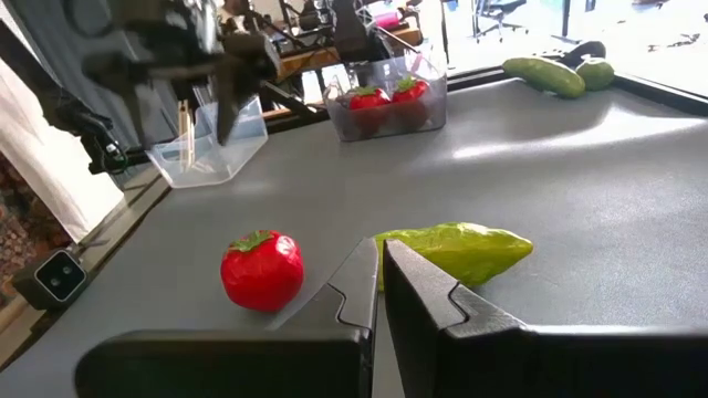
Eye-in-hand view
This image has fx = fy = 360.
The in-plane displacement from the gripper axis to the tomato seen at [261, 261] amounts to 85 millimeters left and 90 millimeters down.
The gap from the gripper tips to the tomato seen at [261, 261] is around 195 millimeters.
